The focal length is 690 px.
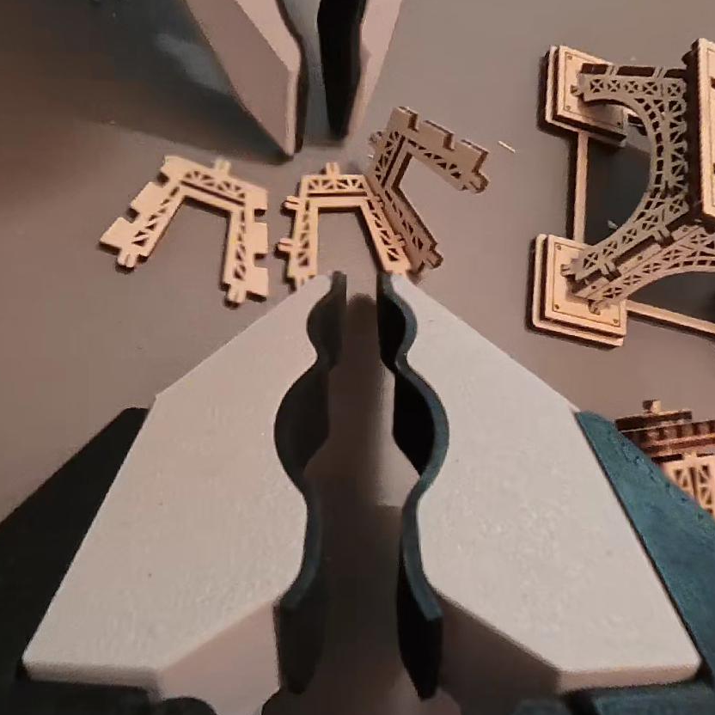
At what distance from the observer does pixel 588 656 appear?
0.065 metres

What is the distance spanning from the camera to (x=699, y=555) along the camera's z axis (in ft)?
0.244

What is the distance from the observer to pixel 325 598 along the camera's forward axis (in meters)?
0.137

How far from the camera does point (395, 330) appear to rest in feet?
0.396

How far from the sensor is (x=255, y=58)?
0.449 feet

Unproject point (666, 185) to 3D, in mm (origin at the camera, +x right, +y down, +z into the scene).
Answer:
(73, -41, 160)

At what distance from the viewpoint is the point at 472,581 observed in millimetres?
72

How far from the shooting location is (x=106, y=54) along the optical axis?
155 millimetres

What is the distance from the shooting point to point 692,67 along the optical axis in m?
0.158

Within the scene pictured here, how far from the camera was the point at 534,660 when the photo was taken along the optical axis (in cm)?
6.5
